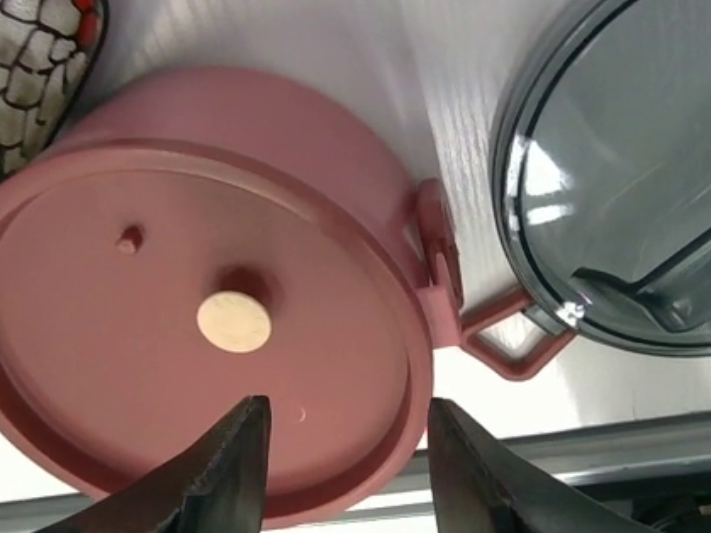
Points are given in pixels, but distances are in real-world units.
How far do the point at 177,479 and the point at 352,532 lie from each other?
0.27 metres

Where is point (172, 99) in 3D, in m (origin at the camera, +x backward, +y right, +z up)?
(-0.190, -0.051, 0.046)

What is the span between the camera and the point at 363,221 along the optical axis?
0.17m

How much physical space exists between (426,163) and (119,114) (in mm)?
99

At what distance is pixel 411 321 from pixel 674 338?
0.12 m

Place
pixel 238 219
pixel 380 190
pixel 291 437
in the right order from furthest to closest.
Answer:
pixel 291 437
pixel 380 190
pixel 238 219

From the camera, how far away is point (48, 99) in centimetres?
20.3

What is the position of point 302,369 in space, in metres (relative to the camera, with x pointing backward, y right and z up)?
(-0.200, -0.016, -0.031)

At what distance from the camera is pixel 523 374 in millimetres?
264

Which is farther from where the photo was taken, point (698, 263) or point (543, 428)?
point (543, 428)

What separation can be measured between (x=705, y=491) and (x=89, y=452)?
10.21 inches

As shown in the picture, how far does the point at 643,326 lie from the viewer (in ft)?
0.78

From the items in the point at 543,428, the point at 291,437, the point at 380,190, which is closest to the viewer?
the point at 380,190

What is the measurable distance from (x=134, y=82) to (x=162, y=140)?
66mm

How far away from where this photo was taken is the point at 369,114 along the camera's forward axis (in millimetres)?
222

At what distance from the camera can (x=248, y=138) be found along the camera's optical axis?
173mm

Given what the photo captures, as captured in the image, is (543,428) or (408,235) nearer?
(408,235)

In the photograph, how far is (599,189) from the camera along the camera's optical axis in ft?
0.70

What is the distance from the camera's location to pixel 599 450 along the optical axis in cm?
29.2

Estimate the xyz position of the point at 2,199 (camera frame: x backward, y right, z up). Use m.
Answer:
(-0.170, -0.090, 0.017)

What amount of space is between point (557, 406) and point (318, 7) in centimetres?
18.5

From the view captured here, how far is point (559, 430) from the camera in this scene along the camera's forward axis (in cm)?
28.9

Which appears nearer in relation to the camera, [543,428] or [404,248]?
[404,248]
